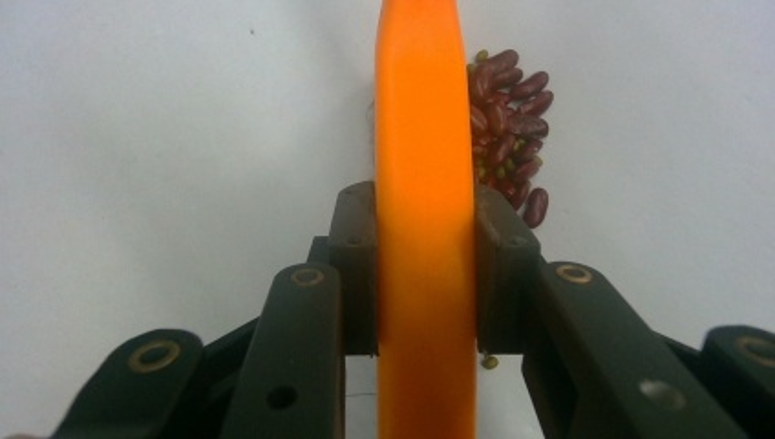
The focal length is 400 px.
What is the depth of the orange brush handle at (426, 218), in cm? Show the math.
Actual span: about 2.1 cm
Endpoints: (378, 220), (473, 218)
Span in the image = sqrt((473 - 378)^2 + (220 - 218)^2) = 95 px
Depth = focal length * actual span / span in the image = 400 * 2.1 / 95 = 8.8 cm
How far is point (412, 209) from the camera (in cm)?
8.4
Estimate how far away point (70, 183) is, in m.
0.157
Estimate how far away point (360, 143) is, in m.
0.159
